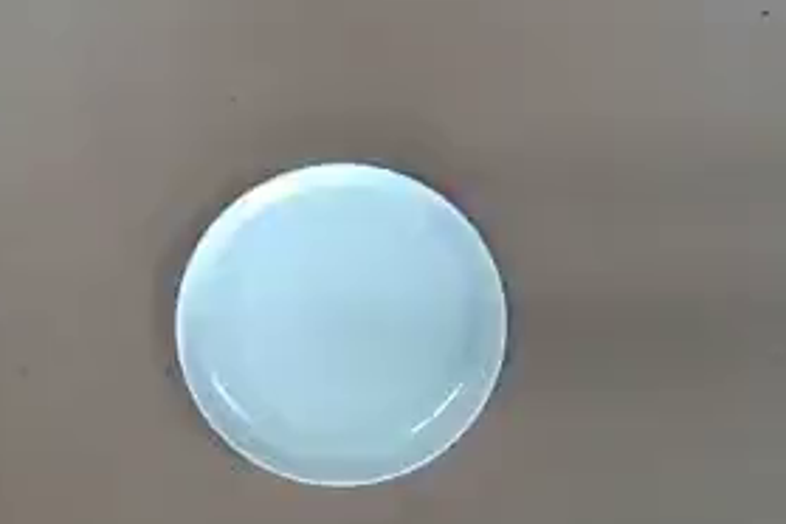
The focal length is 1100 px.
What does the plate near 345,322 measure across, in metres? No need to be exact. The span of the plate near 345,322 from edge to edge is 0.18 m.
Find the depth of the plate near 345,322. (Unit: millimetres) The z-distance from the camera to the plate near 345,322 is 622 mm.
